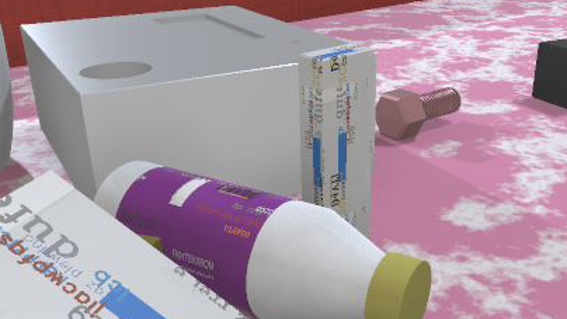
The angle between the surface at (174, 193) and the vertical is 68 deg.
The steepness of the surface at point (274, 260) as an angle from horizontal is 57 deg.
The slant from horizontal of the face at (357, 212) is 90 deg.
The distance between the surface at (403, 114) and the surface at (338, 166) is 176 millimetres.
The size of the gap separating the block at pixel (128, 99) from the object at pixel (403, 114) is 43 millimetres.
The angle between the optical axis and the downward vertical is 68 deg.
